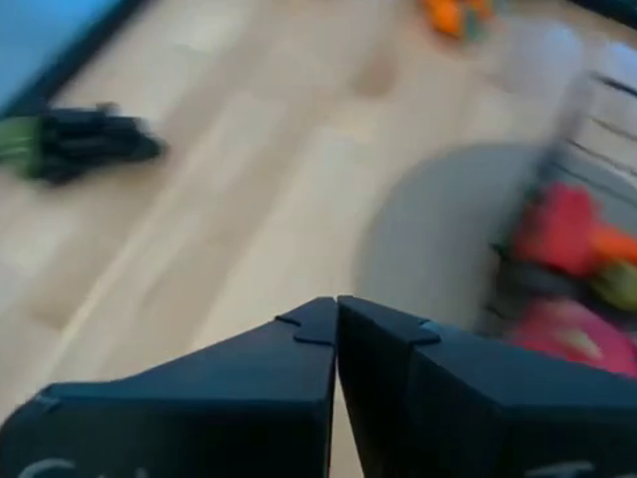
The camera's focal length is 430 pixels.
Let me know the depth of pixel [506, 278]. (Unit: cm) approx. 39.6 centimeters
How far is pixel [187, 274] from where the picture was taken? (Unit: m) approx. 0.359 meters
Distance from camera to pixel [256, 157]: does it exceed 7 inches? yep
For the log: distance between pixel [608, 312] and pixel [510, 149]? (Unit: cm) approx. 19.1 centimeters
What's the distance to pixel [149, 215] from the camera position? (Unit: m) approx. 0.374 meters
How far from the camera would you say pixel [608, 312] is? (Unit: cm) approx. 36.9 centimeters
